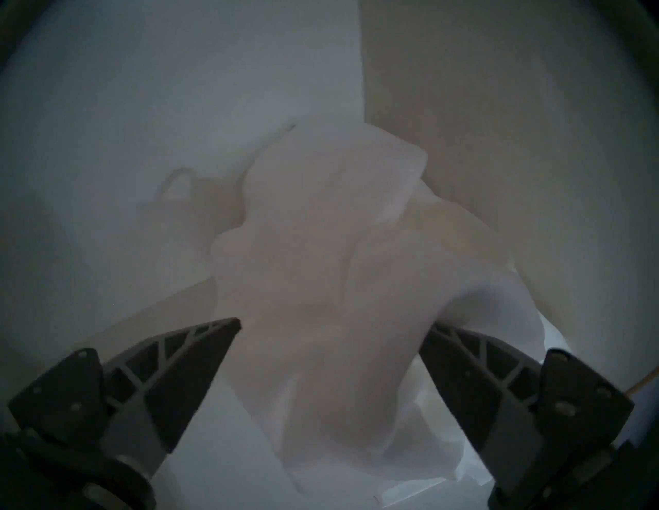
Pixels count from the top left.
Which is closest to the camera between point (231, 80) and point (535, 93)?
Point (535, 93).

Could you estimate how much farther point (295, 101) is from the camera than point (467, 33) in cm? Round it. Say it as you would aloud.
Fourteen centimetres.

At what distance from the camera does point (231, 192) appear in cm? Round it. Say it as you would aloud.
Thirty-seven centimetres.

how far is point (535, 93) from point (295, 101) in real life
[cm] Round it. Say it as you would aloud.
Twenty-eight centimetres.

how far is it point (467, 33) to point (231, 192)
[cm] Round it. Say it as you would aloud.
Thirty-five centimetres.

